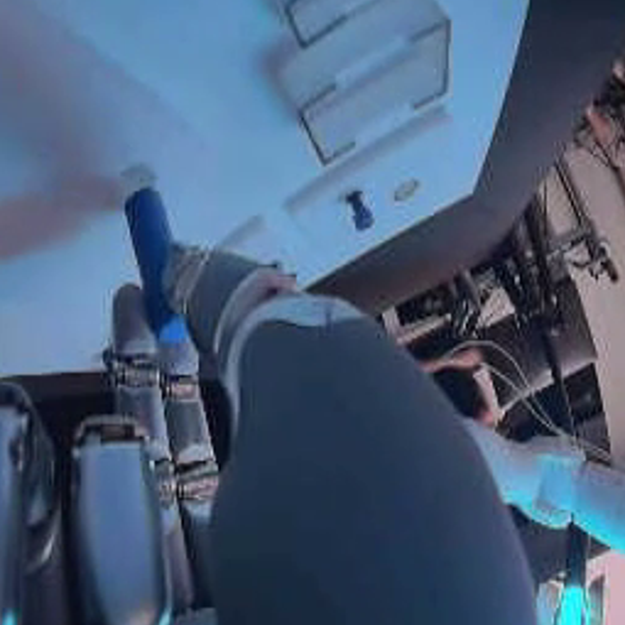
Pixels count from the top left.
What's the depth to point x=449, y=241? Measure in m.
Roughly 0.471 meters from the viewpoint.
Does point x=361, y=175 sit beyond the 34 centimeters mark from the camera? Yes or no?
no
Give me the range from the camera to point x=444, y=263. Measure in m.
Looks like 0.582 meters.
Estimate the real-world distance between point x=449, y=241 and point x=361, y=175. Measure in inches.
My estimate is 12.2 inches.
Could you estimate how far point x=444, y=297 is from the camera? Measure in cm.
160.8 centimeters.
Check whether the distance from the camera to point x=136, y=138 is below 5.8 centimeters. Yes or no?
no
